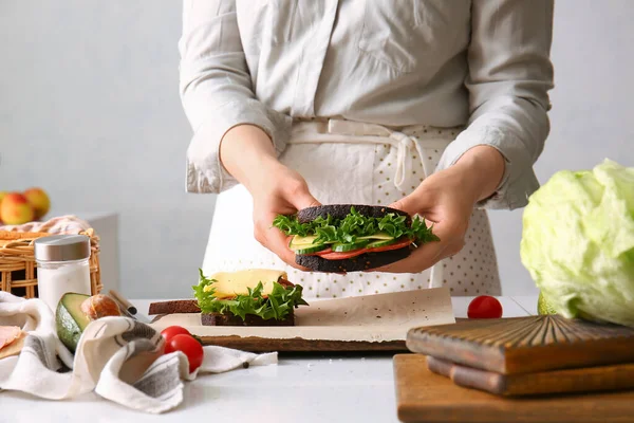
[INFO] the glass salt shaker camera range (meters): 1.26
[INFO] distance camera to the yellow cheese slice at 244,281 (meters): 1.34
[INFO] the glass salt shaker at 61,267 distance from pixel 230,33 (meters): 0.53
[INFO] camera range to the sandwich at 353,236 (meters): 1.27
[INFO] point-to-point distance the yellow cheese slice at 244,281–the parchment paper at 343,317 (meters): 0.12
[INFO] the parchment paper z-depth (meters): 1.34
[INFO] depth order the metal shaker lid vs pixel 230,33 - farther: pixel 230,33
